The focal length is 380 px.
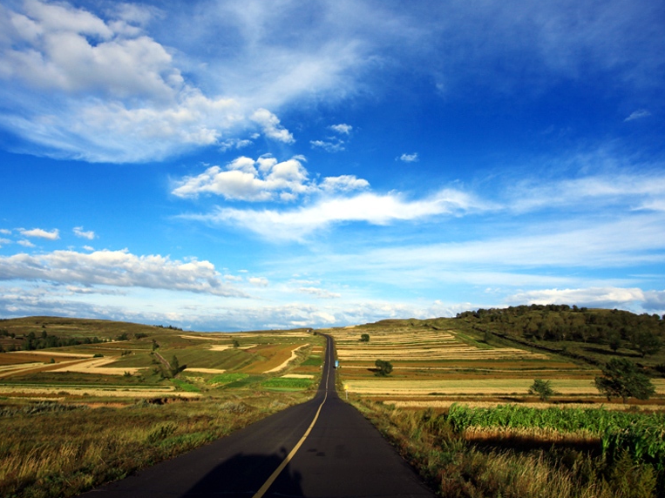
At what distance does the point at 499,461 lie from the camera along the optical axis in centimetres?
896

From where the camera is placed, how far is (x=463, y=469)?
28.0ft

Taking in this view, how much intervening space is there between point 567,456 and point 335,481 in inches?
315

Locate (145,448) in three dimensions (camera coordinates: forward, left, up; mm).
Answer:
(10696, 5140, -5545)

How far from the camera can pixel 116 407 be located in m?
31.5

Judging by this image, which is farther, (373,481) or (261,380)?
(261,380)

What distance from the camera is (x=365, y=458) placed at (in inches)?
421

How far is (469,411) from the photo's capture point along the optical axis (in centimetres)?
1898

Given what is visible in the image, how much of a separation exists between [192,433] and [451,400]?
4321 cm

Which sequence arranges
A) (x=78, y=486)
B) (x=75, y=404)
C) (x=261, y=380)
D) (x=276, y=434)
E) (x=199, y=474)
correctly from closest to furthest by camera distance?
1. (x=78, y=486)
2. (x=199, y=474)
3. (x=276, y=434)
4. (x=75, y=404)
5. (x=261, y=380)

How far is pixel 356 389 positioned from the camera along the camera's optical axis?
2553 inches

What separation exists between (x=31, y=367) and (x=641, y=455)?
318 feet

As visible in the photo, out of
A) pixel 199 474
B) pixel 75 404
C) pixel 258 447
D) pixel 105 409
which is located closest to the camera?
pixel 199 474

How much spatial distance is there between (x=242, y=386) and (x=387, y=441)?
54.8 metres

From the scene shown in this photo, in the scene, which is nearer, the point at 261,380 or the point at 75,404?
the point at 75,404

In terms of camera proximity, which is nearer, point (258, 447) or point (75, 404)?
point (258, 447)

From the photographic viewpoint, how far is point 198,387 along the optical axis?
62.3 meters

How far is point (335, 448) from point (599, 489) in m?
7.04

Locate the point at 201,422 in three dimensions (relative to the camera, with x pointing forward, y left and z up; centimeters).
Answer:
(1690, 571, -764)

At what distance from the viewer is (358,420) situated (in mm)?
21809

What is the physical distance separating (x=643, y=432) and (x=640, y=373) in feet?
211

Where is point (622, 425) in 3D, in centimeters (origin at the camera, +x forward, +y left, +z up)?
(1178, -874, -536)

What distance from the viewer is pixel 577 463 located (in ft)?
33.3
